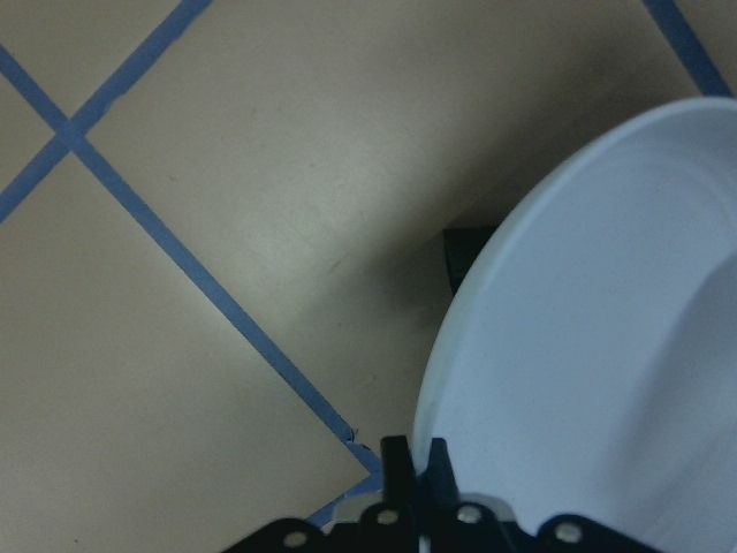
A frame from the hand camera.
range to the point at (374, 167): 0.244 meters
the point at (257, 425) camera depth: 0.284 meters
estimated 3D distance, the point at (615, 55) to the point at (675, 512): 0.192 meters
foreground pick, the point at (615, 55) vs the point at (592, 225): the point at (592, 225)
